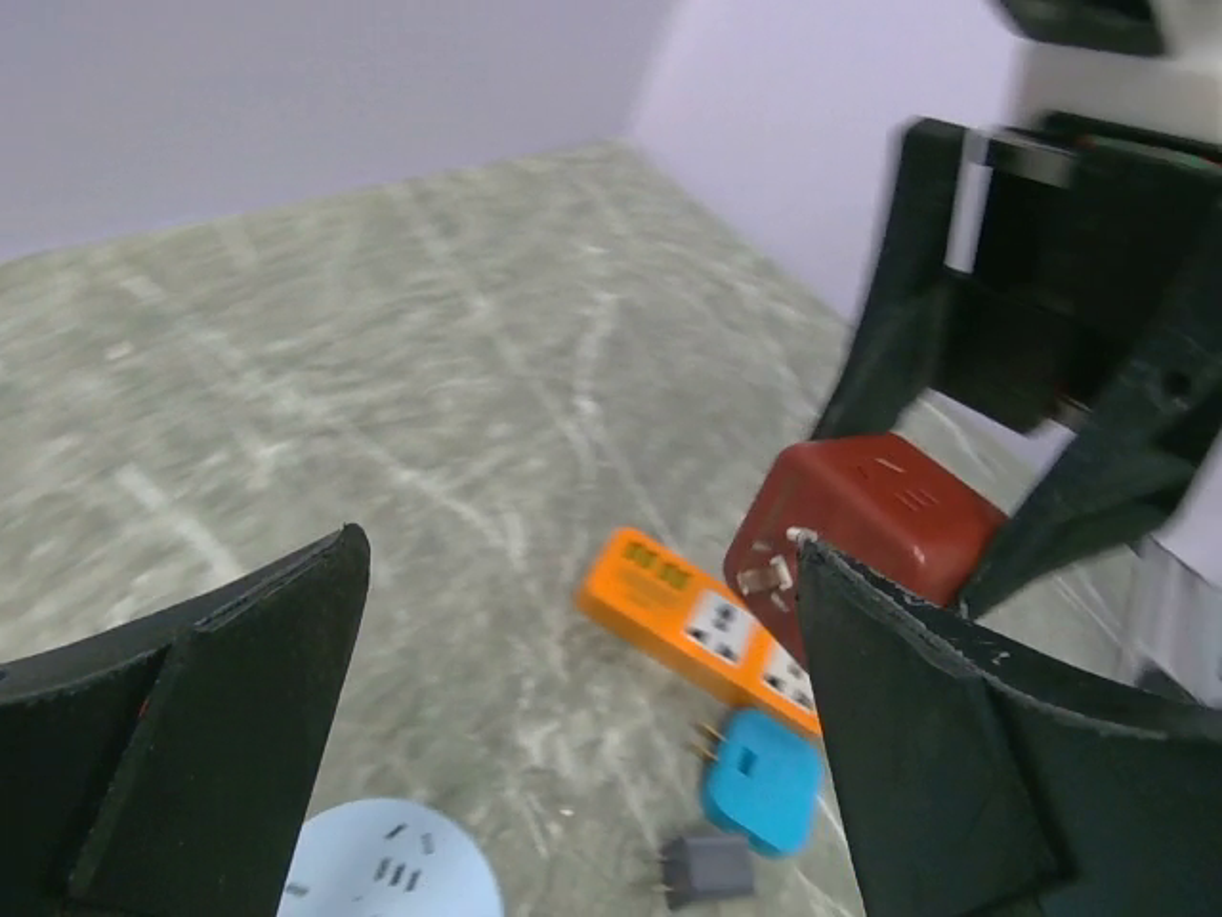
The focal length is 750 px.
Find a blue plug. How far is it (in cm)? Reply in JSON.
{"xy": [766, 774], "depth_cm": 39.1}
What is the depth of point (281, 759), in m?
0.11
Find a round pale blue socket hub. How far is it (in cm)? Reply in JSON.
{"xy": [375, 858], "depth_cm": 28.9}
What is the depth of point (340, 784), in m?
0.33
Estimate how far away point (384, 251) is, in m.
0.57
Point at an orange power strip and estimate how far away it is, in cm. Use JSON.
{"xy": [680, 616], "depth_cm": 41.6}
